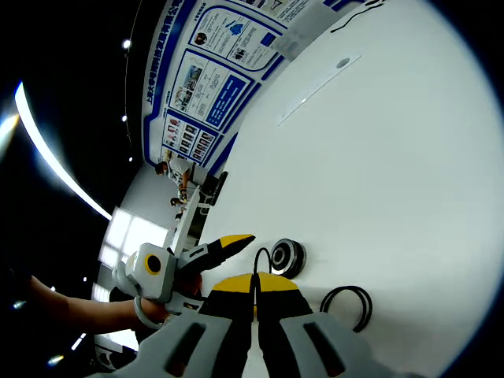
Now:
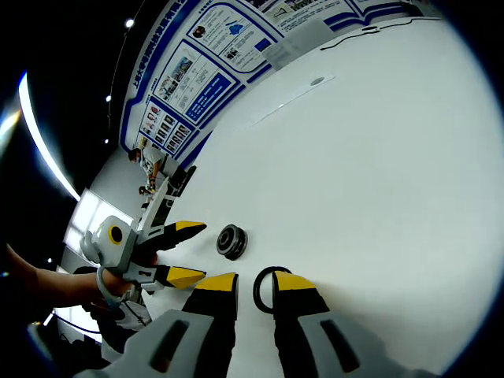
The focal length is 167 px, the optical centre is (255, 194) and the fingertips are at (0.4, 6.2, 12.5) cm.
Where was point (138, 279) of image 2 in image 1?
[183, 311]
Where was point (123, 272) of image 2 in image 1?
[165, 302]
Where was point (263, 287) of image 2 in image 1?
[332, 309]
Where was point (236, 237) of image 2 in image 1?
[294, 254]
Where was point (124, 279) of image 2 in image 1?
[167, 310]
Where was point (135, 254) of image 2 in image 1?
[177, 281]
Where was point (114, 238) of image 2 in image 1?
[152, 268]
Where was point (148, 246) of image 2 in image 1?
[190, 268]
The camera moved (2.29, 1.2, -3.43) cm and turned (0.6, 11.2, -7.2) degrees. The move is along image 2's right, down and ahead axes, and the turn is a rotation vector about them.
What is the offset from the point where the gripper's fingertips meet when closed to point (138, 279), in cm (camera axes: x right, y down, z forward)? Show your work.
Match in image 1: (183, 311)
Lens distortion: too large to triangulate
Depth by eye ≈ 16.4 cm
Right of the camera ≈ -16.0 cm
Down from the camera ≈ 11.6 cm
Offset = (right, down, depth) - fingertips = (-16.0, 11.6, 16.4) - (0.4, 6.2, 12.5) = (-16.4, 5.4, 3.9) cm
Between the fingers? no
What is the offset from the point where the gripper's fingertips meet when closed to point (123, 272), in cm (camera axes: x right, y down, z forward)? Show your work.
Match in image 1: (165, 302)
Lens distortion: too large to triangulate
Depth by eye ≈ 16.2 cm
Right of the camera ≈ -18.8 cm
Down from the camera ≈ 11.1 cm
Offset = (right, down, depth) - fingertips = (-18.8, 11.1, 16.2) - (0.4, 6.2, 12.5) = (-19.2, 4.9, 3.7) cm
Between the fingers? no
